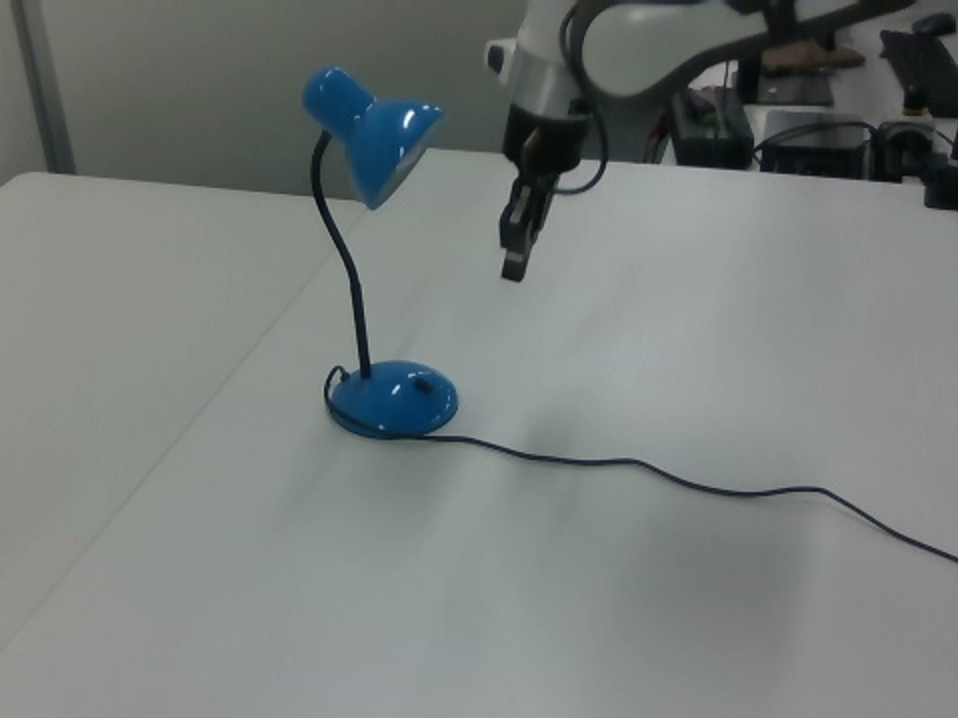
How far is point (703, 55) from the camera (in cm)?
89.4
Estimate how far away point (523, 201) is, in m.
1.115
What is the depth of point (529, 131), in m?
1.083
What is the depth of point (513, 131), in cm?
109.8
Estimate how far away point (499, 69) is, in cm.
110.9
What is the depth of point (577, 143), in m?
1.091
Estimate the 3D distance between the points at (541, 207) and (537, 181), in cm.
3.7
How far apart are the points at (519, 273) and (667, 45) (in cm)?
32.7
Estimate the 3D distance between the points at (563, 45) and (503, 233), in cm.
17.9
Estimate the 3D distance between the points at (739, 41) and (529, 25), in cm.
21.6
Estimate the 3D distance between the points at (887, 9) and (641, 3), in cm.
16.7
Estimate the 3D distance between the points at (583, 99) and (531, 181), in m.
0.087
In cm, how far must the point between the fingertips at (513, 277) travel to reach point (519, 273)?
1.8
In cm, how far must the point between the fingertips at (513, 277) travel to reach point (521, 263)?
2.8
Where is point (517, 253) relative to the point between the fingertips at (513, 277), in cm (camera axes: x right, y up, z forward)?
-0.1, 1.8, -3.2
